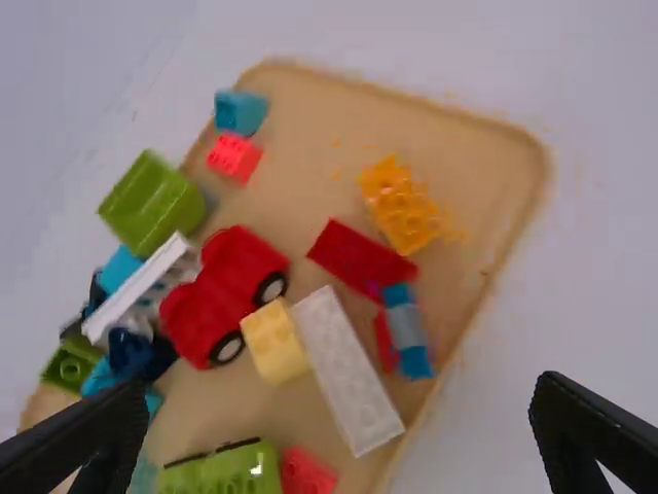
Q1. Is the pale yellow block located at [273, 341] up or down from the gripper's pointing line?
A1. down

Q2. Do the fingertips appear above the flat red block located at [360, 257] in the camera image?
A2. no

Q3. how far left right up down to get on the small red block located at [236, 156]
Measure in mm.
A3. left by 80; up by 0

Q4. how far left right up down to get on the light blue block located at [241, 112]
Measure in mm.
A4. left by 79; up by 30

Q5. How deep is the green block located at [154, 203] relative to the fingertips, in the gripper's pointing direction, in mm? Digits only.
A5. 217

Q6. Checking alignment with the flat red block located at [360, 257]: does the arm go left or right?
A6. right

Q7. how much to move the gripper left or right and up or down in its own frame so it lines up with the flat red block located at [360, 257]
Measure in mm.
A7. right by 13; down by 40

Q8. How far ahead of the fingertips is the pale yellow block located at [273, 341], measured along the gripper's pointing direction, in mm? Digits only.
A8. 129

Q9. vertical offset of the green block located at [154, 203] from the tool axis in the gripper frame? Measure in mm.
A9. down by 28

